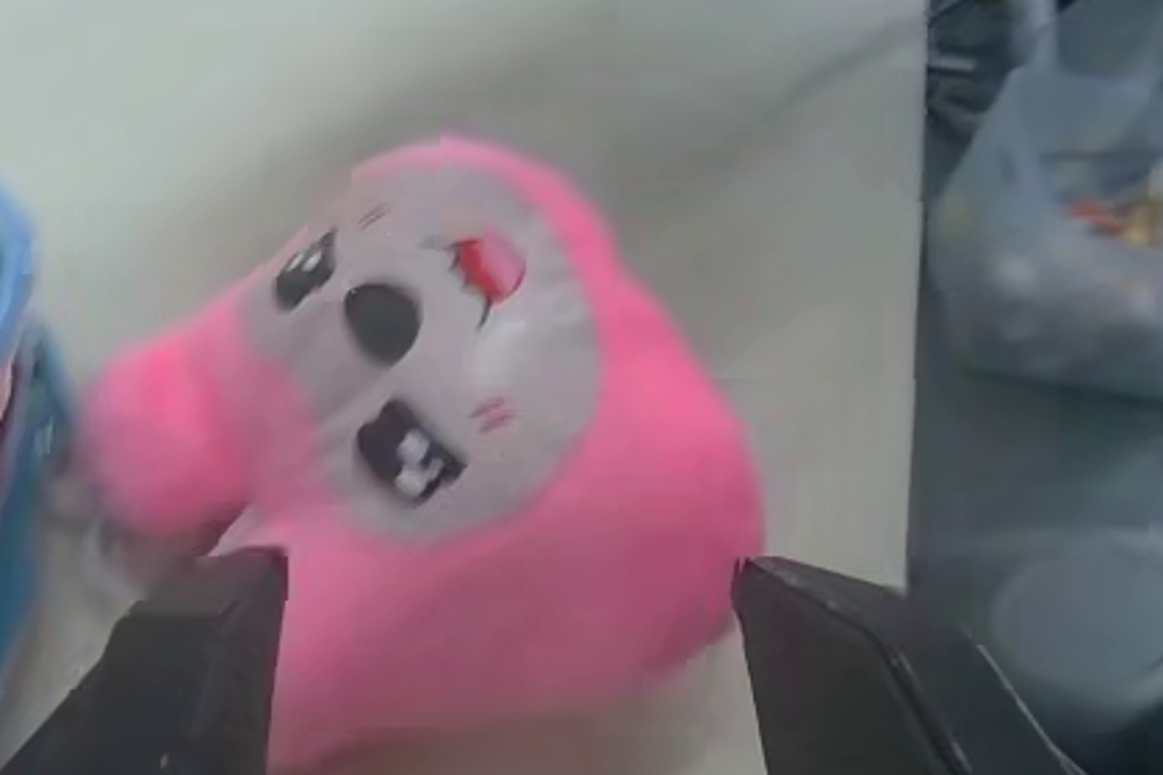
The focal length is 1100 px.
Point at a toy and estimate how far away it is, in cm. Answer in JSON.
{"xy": [444, 402], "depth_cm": 15.1}
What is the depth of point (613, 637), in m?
0.154
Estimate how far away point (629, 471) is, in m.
0.145
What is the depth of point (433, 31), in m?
0.273
